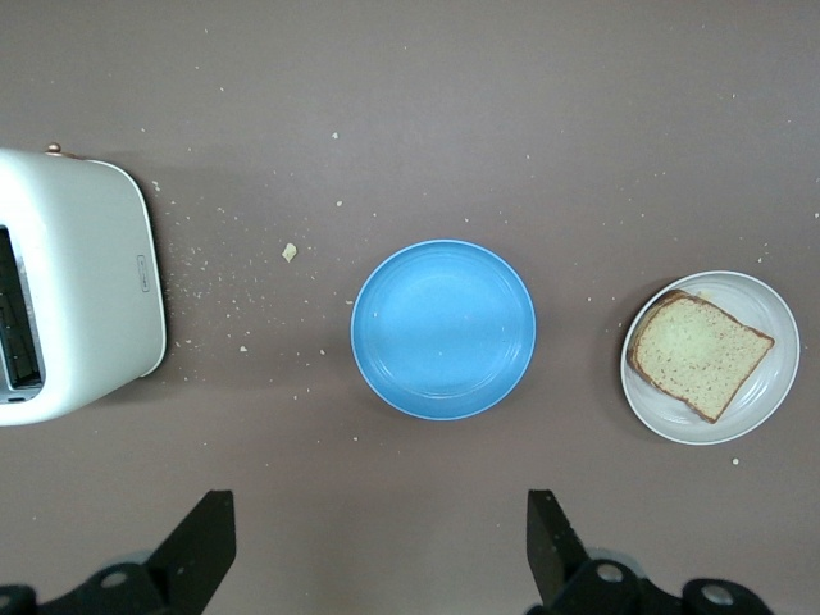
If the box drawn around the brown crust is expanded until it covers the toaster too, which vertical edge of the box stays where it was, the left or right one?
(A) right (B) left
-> (A)
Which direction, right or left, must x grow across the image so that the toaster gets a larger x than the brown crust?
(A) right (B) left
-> (B)
